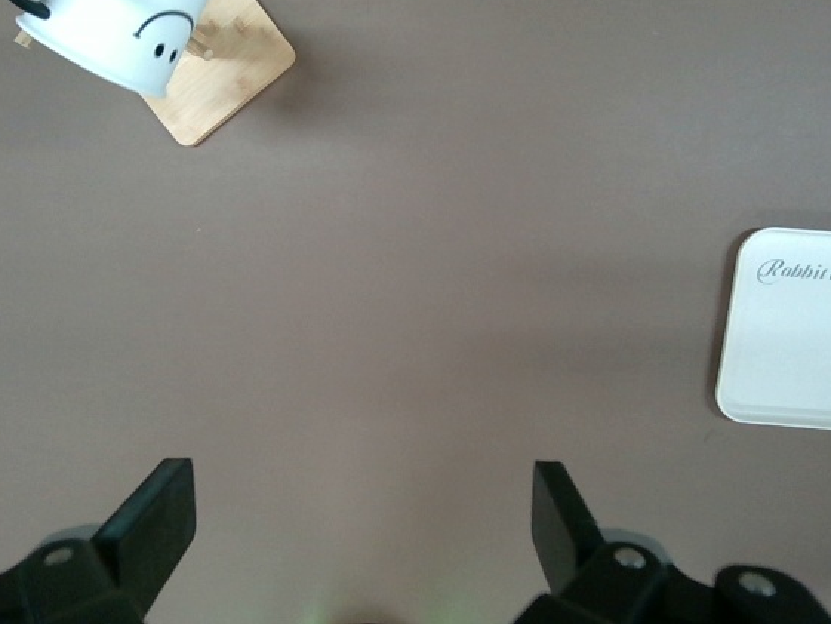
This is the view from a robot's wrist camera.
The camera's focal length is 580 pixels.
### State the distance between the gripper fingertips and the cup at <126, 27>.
31.9 centimeters

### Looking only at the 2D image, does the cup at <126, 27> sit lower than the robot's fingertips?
no

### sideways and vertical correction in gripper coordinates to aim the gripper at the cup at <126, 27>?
15.6 centimeters left and 19.5 centimeters up

